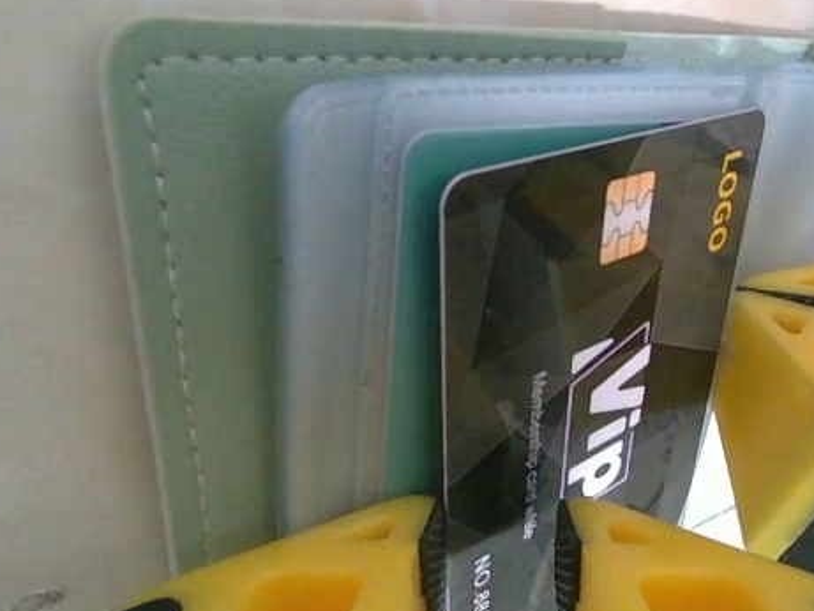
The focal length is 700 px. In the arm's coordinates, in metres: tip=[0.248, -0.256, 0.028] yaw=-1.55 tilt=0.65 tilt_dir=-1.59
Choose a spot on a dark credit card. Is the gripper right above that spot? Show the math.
Dark credit card: at (580, 359)
Going straight down, the gripper lands at: (499, 526)
Offset right in the picture ≈ 0.012 m
Offset up in the picture ≈ 0.023 m
Picture right, in the arm's axes = (cos(yaw), sin(yaw)) = (cos(-1.55), sin(-1.55)) = (0.021, -1.000)
Picture up, in the arm's axes = (-sin(yaw), cos(yaw)) = (1.000, 0.021)
Move = offset right × picture right + offset up × picture up = 0.012 × (0.021, -1.000) + 0.023 × (1.000, 0.021) = (0.023, -0.012) m
New position = tip + move = (0.248, -0.256) + (0.023, -0.012) = (0.271, -0.268) m
Length of the move = √(0.023² + (-0.012)²) = 0.026 m
Lined up (within 0.02 m)? 0.026 ≥ 0.02, so no
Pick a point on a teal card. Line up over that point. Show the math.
Teal card: at (417, 325)
Going straight down, the gripper lands at: (499, 526)
Offset right in the picture ≈ -0.008 m
Offset up in the picture ≈ 0.033 m
Picture right, in the arm's axes = (cos(yaw), sin(yaw)) = (cos(-1.55), sin(-1.55)) = (0.021, -1.000)
Picture up, in the arm's axes = (-sin(yaw), cos(yaw)) = (1.000, 0.021)
Move = offset right × picture right + offset up × picture up = -0.008 × (0.021, -1.000) + 0.033 × (1.000, 0.021) = (0.033, 0.009) m
New position = tip + move = (0.248, -0.256) + (0.033, 0.009) = (0.281, -0.247) m
Length of the move = √(0.033² + 0.009²) = 0.034 m
Lined up before the move (within 0.02 m)? 0.034 ≥ 0.02, so no
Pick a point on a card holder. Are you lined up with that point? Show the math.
Card holder: at (211, 290)
Going straight down, the gripper lands at: (499, 526)
Offset right in the picture ≈ -0.028 m
Offset up in the picture ≈ 0.041 m
Picture right, in the arm's axes = (cos(yaw), sin(yaw)) = (cos(-1.55), sin(-1.55)) = (0.021, -1.000)
Picture up, in the arm's axes = (-sin(yaw), cos(yaw)) = (1.000, 0.021)
Move = offset right × picture right + offset up × picture up = -0.028 × (0.021, -1.000) + 0.041 × (1.000, 0.021) = (0.040, 0.029) m
New position = tip + move = (0.248, -0.256) + (0.040, 0.029) = (0.288, -0.227) m
Length of the move = √(0.040² + 0.029²) = 0.049 m
Lined up (within 0.02 m)? 0.049 ≥ 0.02, so no
